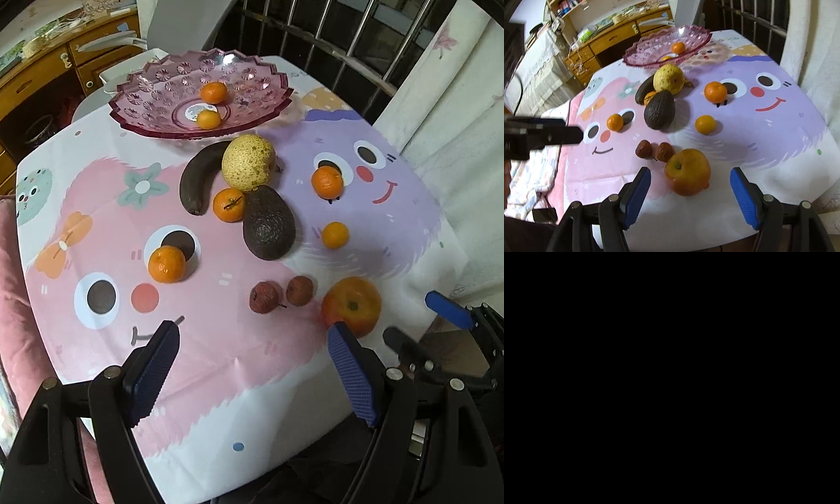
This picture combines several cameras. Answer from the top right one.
Please work out how wide the avocado at pixel 659,110 is.
a: 5.8 centimetres
b: 21.5 centimetres
c: 11.1 centimetres
d: 41.5 centimetres
Answer: a
I need the actual distance from the avocado at pixel 659,110 to the bowl at pixel 648,48, not the on-screen one.
a: 33.2 centimetres
b: 17.4 centimetres
Answer: a
For my lab report, what is the width of the apple at pixel 687,172?
a: 5.9 centimetres
b: 9.4 centimetres
Answer: a
distance the wooden desk at pixel 615,38 and the apple at pixel 687,172
a: 226.2 centimetres
b: 79.8 centimetres
c: 47.4 centimetres
d: 134.3 centimetres
Answer: d
